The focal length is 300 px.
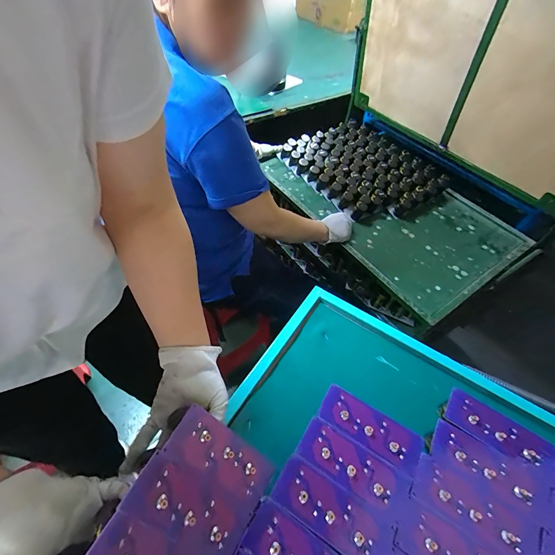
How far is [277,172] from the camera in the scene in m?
1.114

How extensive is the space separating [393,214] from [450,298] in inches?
13.50

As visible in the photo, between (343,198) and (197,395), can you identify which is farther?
(343,198)

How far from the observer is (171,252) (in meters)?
0.357

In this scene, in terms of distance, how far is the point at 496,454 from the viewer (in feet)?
1.291

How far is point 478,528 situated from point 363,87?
52.17 inches

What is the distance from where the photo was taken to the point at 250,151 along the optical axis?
575 millimetres

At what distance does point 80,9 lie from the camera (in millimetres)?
161

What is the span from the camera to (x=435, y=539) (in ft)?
1.099

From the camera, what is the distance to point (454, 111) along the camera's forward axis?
3.158 ft

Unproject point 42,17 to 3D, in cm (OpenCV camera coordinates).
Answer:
(-12.1, -13.4, 15.3)

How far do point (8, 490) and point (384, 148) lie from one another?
4.263 feet

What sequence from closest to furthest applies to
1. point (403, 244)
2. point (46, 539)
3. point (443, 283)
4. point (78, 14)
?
point (78, 14), point (46, 539), point (443, 283), point (403, 244)

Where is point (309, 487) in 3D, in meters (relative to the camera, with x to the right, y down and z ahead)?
(0.039, 0.253, 0.356)

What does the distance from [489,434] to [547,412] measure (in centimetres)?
15.8

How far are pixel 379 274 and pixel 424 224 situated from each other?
344 millimetres

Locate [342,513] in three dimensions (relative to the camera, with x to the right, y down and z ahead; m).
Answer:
(0.075, 0.273, 0.342)

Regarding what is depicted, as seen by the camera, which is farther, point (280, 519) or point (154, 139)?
point (280, 519)

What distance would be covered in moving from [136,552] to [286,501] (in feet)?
0.522

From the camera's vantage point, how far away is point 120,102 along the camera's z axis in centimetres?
21.1

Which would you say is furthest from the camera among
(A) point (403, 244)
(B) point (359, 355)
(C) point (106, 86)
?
(A) point (403, 244)

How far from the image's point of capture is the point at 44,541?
27.0cm

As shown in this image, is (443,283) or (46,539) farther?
(443,283)
